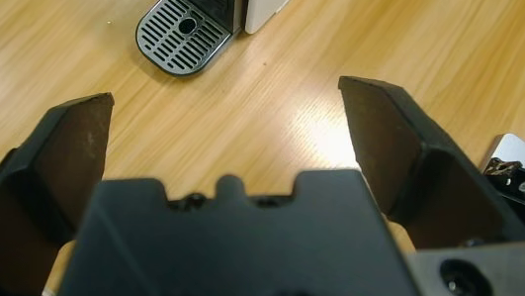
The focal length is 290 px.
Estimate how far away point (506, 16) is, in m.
0.340
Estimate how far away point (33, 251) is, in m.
0.079
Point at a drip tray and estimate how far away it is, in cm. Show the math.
Pixel: (179, 38)
Opposite edges: (149, 11), (208, 61)
Size in the image = √((208 - 149)² + (61 - 11)²) = 77 px
True size ≈ 8.2 cm
Distance = focal length · true size / size in the image = 290 · 8.2 / 77 = 30.9 cm
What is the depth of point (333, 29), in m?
0.334
